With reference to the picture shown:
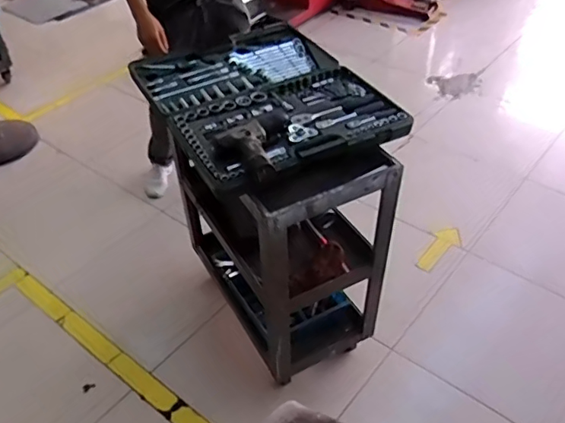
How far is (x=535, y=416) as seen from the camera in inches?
64.68

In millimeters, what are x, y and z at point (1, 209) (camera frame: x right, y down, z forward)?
(-1398, -3, 2546)

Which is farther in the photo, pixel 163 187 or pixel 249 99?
pixel 163 187

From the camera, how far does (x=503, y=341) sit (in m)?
1.812

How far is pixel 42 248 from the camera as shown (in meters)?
2.305

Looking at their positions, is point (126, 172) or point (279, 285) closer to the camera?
point (279, 285)

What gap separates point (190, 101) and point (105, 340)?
999mm

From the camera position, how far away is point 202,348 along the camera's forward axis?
5.952 ft

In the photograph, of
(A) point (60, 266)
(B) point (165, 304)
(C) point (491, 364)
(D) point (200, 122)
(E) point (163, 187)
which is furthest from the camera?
(E) point (163, 187)

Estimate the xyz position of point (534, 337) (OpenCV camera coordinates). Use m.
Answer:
(0.893, 0.454, 1.818)

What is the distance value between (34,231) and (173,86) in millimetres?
1328

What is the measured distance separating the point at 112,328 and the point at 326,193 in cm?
115.5

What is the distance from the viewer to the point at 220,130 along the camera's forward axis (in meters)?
1.322

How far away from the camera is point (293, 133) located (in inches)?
51.56

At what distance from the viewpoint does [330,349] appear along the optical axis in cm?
174.4

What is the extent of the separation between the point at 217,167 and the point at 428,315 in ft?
3.554

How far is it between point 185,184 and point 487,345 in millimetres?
1199

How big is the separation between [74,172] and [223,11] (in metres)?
1.264

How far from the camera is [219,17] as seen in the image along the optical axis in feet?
6.776

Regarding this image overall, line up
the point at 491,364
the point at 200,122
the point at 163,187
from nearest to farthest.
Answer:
the point at 200,122 → the point at 491,364 → the point at 163,187

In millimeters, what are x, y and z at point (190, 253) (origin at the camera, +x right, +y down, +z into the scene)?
(-375, 177, 2085)

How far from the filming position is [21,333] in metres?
1.957

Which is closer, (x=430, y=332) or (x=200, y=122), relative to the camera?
(x=200, y=122)
